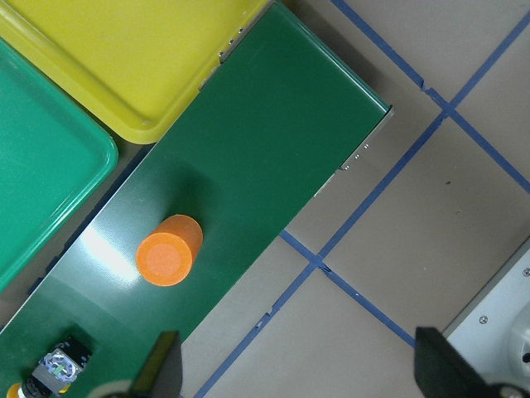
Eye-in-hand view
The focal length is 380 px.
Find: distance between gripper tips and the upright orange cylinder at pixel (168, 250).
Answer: ~18.2 centimetres
